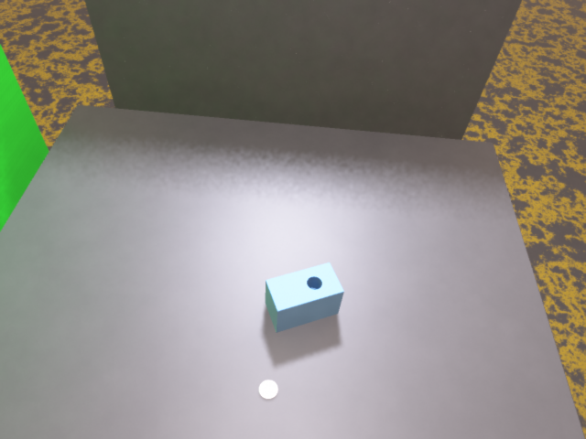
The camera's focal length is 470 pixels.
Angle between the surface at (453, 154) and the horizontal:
0 deg
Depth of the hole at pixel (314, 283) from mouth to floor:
2.5 cm
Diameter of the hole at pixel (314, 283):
1.8 cm
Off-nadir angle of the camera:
40 deg
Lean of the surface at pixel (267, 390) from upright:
90 deg
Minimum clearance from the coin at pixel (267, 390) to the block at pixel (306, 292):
5.8 cm
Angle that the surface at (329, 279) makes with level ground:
0 deg
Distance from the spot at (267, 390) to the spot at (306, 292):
11.4 cm
